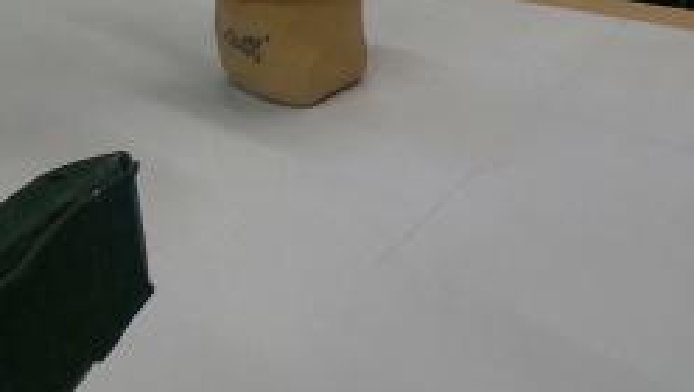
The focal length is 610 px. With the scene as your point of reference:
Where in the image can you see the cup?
[292,18]

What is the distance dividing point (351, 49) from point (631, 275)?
181 mm

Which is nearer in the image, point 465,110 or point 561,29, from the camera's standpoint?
point 465,110

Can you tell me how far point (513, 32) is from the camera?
0.39 m

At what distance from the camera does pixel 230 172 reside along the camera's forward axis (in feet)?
0.90

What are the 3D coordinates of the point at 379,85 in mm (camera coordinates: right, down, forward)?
(18, -62, 336)

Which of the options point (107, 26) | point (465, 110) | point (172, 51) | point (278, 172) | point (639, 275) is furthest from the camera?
point (107, 26)

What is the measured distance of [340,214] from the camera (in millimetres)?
242

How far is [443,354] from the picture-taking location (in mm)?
183

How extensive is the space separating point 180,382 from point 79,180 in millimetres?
120

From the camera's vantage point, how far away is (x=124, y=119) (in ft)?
1.06

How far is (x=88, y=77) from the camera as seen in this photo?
1.229 feet

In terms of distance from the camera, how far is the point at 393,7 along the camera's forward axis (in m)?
0.44

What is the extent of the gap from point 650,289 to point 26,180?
0.26 metres

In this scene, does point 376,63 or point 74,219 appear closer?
point 74,219

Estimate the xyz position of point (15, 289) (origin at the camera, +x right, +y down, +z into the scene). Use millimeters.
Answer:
(-33, 9, 64)

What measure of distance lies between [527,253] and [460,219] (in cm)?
3.0

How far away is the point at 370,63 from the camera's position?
36.0 cm
